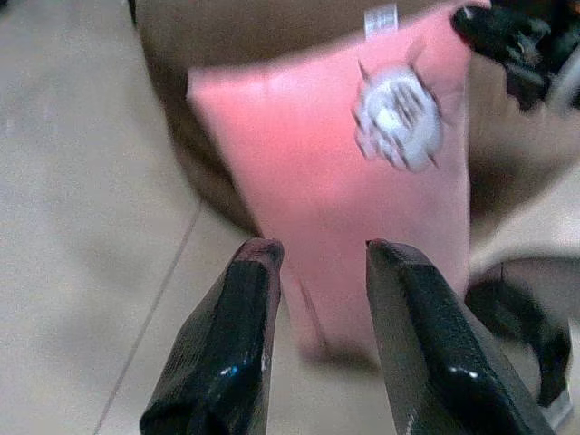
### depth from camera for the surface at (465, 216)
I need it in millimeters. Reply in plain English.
In camera coordinates, the surface at (465, 216) has a depth of 387 millimeters.

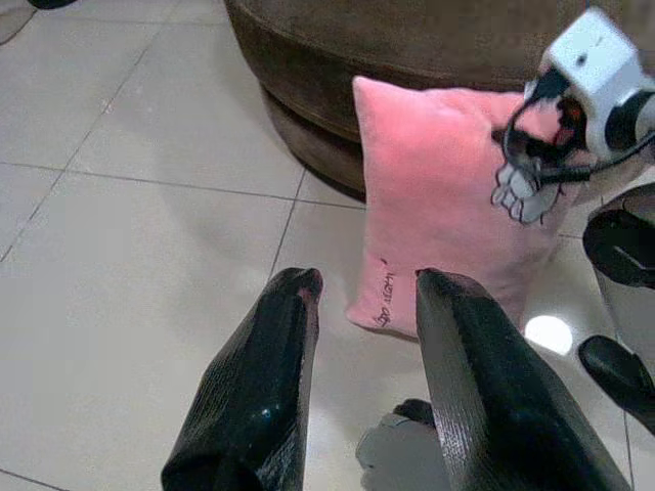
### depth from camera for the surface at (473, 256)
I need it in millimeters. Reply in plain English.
In camera coordinates, the surface at (473, 256) has a depth of 491 millimeters.

